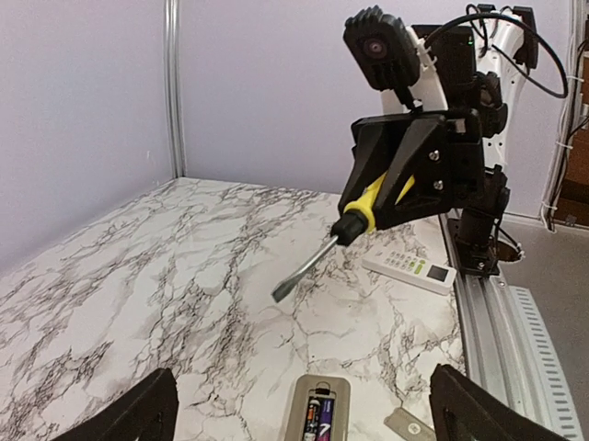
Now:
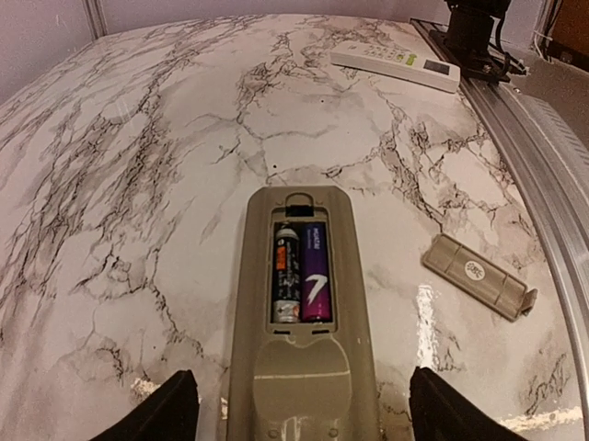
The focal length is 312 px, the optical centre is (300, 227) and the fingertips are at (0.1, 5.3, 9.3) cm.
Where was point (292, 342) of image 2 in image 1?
out of view
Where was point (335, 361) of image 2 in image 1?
out of view
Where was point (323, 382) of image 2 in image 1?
out of view
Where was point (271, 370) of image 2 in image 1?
out of view
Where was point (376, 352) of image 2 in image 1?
out of view
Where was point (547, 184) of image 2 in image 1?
[494, 369]
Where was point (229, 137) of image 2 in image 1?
[287, 329]
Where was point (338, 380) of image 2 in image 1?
out of view
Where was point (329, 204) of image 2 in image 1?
[338, 389]
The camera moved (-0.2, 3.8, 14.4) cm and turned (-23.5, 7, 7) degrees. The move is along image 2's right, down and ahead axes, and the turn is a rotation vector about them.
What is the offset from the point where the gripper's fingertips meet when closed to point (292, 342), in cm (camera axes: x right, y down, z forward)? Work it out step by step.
Same point in image 1: out of view, so can't triangulate
Depth by eye ≈ 9.4 cm
Right of the camera = (x - centre x) · depth / focal length = (292 - 300) · 9.4 / 312 = -0.2 cm
Down from the camera = (y - centre y) · depth / focal length = (342 - 227) · 9.4 / 312 = 3.5 cm
From the fingertips = (right, down, depth) - fingertips = (-0.2, 3.5, 9.4) - (0.1, 5.3, 9.3) = (-0.3, -1.8, 0.1) cm
Would closing now pinch that exact spot? maybe
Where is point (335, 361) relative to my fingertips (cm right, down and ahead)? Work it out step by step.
Same point in image 1: out of view, so can't triangulate
Depth by eye ≈ 8.7 cm
Right of the camera ≈ 1.1 cm
Down from the camera ≈ 4.0 cm
From the fingertips = (right, down, depth) - fingertips = (1.1, 4.0, 8.7) - (0.1, 5.3, 9.3) = (1.0, -1.3, -0.6) cm
Would closing now pinch that exact spot? maybe
